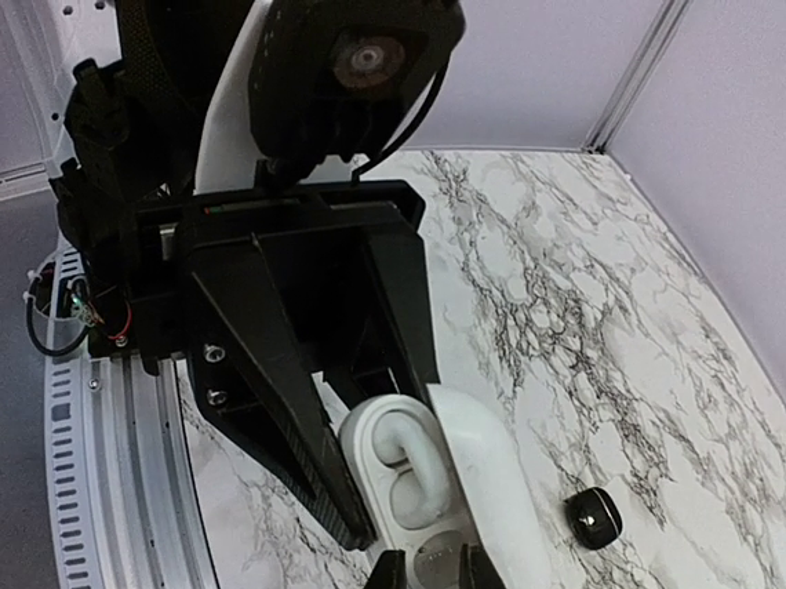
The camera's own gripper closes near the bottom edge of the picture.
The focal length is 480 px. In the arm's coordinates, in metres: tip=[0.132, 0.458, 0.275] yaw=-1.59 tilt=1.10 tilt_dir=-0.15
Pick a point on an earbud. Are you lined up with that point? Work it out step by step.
Earbud: at (421, 490)
Where the gripper would land, going straight down: (430, 570)
Gap right in the image ≈ -0.003 m
Gap up in the image ≈ 0.018 m
Image right, in the arm's axes = (cos(yaw), sin(yaw)) = (cos(-1.59), sin(-1.59)) = (-0.019, -1.000)
Image up, in the arm's axes = (-sin(yaw), cos(yaw)) = (1.000, -0.019)
Move = gap right · image right + gap up · image up = -0.003 · (-0.019, -1.000) + 0.018 · (1.000, -0.019) = (0.018, 0.003) m
Goal = tip + move = (0.132, 0.458) + (0.018, 0.003) = (0.150, 0.461) m
Distance to move = √(0.018² + 0.003²) = 0.018 m
Lined up (within 0.02 m)? 0.018 < 0.02, so yes
